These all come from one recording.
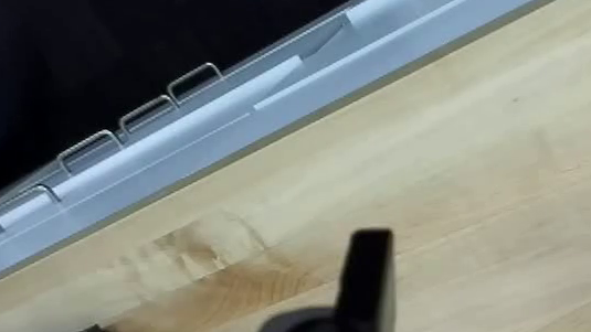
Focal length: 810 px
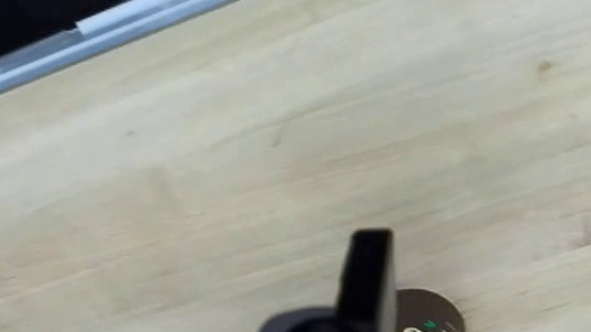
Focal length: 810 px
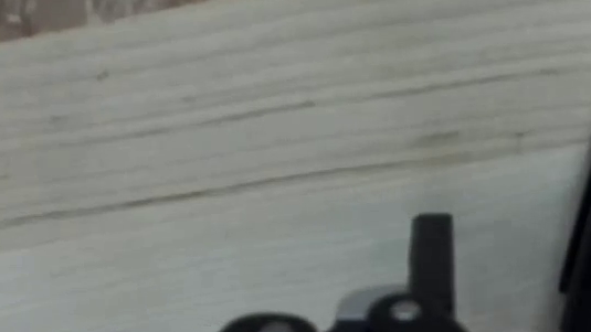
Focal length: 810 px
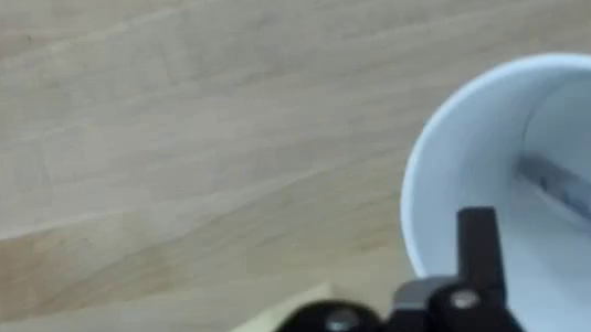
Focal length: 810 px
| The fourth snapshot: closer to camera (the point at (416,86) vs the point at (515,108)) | point at (515,108) |
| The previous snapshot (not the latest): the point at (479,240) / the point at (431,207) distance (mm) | 13 |
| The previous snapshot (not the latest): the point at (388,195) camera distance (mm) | 173 |
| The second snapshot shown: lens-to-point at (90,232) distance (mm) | 504 |
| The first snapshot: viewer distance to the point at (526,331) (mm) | 555 |
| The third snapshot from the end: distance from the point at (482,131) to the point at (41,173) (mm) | 250 |
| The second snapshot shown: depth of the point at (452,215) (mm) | 447 |
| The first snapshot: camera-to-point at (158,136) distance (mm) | 1005 |
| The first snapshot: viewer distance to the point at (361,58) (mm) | 630 |
